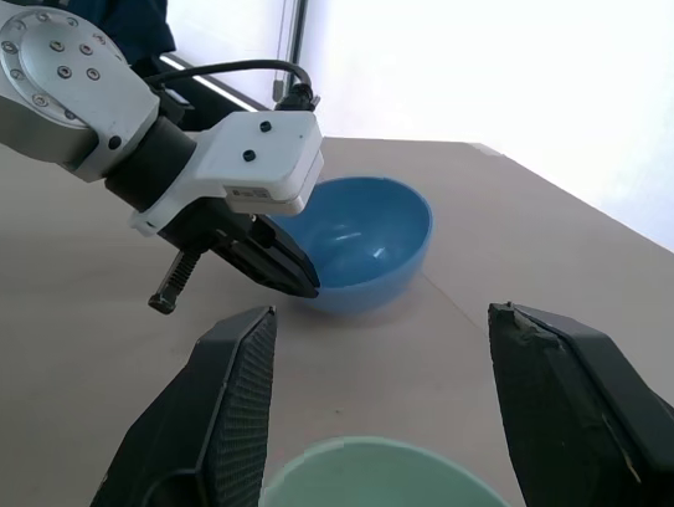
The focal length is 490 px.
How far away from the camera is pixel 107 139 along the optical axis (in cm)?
21.6

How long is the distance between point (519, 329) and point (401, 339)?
27.2 centimetres

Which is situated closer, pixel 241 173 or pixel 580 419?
pixel 580 419

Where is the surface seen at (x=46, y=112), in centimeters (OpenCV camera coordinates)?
(-11.9, -5.8, 20.0)

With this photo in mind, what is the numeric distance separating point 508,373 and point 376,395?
0.22 meters

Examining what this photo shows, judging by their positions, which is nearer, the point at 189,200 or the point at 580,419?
the point at 580,419

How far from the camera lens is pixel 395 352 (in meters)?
0.34

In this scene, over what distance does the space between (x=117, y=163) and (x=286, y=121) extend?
3.24 inches

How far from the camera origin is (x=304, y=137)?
0.22m

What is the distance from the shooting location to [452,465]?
7.24 inches

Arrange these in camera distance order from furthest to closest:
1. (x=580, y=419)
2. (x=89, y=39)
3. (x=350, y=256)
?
(x=350, y=256) → (x=89, y=39) → (x=580, y=419)

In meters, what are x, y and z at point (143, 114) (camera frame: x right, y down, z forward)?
(-0.090, -0.064, 0.228)

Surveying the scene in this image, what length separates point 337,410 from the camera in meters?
0.28

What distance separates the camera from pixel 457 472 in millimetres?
183

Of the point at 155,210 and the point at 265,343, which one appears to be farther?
the point at 155,210

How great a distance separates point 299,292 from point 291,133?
4.63 inches

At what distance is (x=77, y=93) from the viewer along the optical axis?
0.21 m

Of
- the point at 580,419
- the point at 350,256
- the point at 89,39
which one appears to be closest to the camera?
the point at 580,419

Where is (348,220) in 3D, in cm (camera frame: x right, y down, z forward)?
(0.9, -2.5, 38.3)

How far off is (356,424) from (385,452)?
0.09 m

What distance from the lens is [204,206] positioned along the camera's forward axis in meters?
0.24

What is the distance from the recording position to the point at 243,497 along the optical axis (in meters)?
0.07

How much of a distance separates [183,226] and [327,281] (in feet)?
0.45
